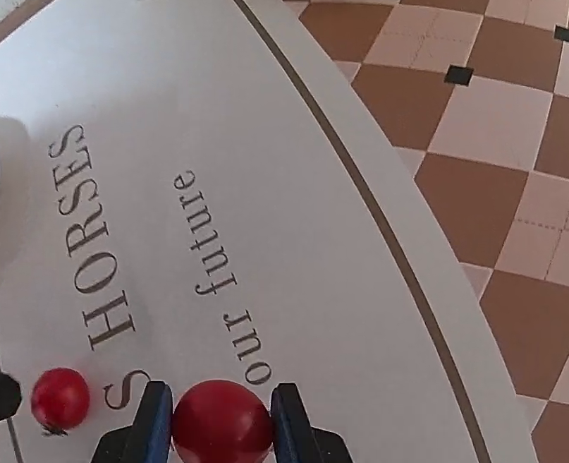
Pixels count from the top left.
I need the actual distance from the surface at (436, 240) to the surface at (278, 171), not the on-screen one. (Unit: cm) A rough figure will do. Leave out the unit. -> 8
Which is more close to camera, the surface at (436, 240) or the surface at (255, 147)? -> surface at (436, 240)
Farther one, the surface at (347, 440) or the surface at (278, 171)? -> surface at (278, 171)
